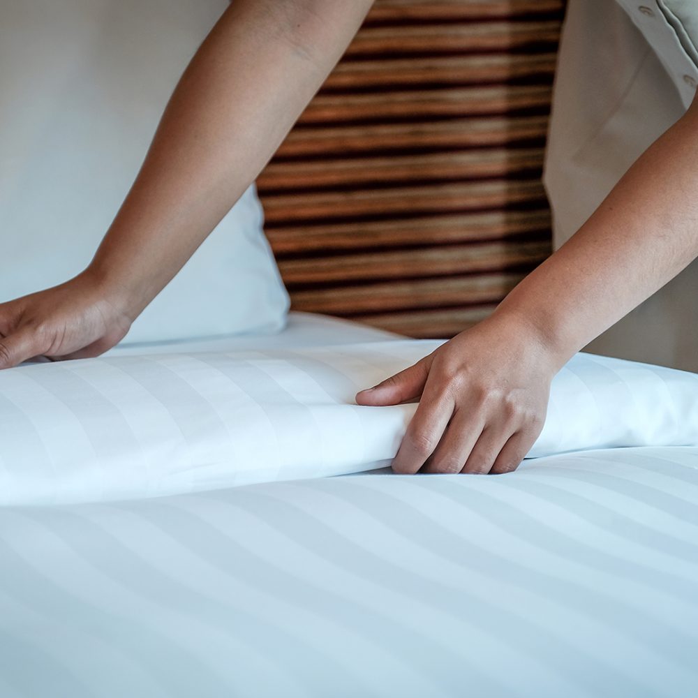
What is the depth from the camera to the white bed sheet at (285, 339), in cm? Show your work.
Opposite edges: (111, 350), (399, 337)
True size across the view ≈ 25.7 cm
Size in pixels = √((399 - 111)² + (350 - 337)²) = 288 px
Focal length ≈ 1870 px
Depth = focal length · true size / size in pixels = 1870 · 25.7 / 288 = 166.9 cm
